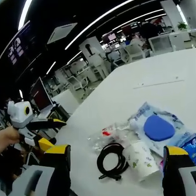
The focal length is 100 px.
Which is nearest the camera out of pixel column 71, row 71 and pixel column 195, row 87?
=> pixel column 195, row 87
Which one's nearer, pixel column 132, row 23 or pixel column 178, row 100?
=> pixel column 178, row 100
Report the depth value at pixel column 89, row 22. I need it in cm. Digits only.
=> 357
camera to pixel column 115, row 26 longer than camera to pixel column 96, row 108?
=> yes
